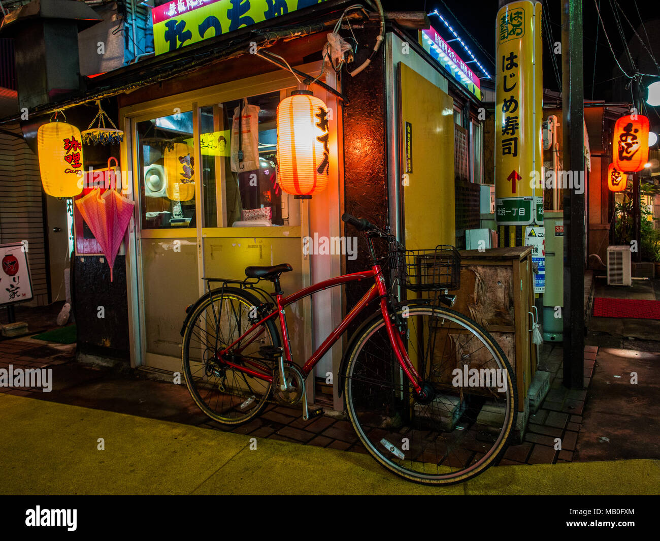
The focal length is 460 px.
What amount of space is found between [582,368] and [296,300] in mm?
3420

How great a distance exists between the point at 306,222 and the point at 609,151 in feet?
55.9

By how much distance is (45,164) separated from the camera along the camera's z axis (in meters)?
6.10

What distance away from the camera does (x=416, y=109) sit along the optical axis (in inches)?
194

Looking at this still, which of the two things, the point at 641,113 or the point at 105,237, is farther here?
the point at 641,113

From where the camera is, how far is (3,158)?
1110cm

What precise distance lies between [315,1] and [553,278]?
17.8 feet

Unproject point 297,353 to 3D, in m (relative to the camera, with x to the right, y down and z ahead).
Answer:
(-0.37, 0.94, 5.19)

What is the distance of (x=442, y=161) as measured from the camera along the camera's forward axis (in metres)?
5.81

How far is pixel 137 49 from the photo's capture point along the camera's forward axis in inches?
259

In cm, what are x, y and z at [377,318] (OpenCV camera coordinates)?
(38, 39, 366)

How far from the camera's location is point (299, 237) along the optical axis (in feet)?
16.3

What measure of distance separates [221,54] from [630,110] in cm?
1479

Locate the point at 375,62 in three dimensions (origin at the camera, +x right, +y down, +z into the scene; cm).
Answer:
(44, -200, 441)

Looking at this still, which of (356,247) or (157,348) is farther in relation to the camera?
(157,348)

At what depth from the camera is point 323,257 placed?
4891 millimetres

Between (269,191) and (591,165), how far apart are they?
1615 cm

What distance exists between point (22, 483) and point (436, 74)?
611 centimetres

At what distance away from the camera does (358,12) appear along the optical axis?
418 centimetres

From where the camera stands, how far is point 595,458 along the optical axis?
149 inches
